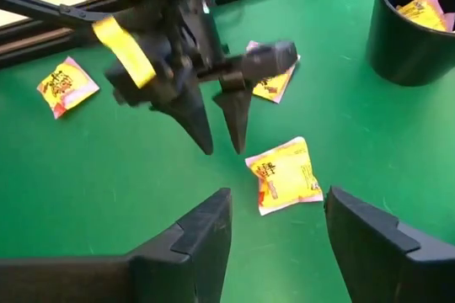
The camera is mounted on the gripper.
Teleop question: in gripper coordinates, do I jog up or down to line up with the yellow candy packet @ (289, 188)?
down
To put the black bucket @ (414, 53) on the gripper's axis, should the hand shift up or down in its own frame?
up
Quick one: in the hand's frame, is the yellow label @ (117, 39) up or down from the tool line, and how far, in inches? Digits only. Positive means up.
2.4
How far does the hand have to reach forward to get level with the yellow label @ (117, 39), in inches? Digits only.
3.2
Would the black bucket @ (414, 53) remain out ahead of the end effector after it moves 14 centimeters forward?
Yes.
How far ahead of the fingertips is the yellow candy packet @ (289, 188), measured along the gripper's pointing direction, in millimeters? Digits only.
201
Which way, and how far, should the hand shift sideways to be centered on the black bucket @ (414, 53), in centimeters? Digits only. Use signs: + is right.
15.9
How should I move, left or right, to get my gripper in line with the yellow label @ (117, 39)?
left
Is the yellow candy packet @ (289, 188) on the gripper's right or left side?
right
